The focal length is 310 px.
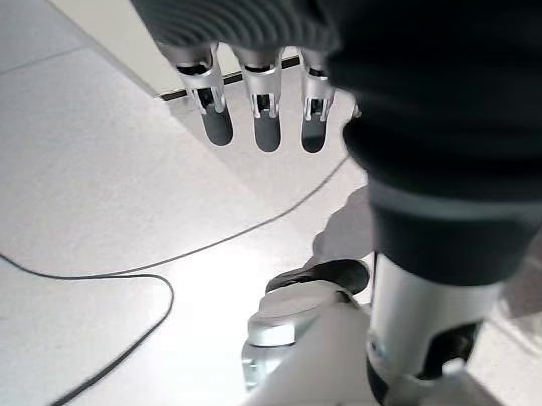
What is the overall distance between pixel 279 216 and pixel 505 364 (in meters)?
0.473

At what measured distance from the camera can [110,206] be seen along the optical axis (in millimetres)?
624

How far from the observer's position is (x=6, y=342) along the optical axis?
0.632 meters

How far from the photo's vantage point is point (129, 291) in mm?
602

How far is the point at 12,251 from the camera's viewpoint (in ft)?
2.109

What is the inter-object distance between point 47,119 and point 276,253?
1.751 feet

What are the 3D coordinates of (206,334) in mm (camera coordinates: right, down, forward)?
(-123, 251, 579)

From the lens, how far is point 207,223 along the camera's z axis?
0.598m

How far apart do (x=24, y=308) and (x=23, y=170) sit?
27.4 cm

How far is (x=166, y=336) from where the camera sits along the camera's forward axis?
1.928 feet

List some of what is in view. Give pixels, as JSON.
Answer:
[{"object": "cable", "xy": [89, 277]}]

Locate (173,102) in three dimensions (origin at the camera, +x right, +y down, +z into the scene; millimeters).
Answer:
(-187, -193, 631)

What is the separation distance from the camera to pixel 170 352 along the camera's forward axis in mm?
585

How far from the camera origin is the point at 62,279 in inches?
24.52

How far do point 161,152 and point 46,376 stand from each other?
1.644 feet
